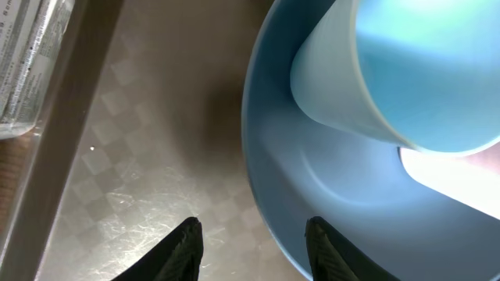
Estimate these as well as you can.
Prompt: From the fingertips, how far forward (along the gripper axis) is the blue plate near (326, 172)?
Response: Close to 6.9 centimeters.

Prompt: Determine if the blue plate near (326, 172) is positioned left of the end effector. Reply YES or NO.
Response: NO.

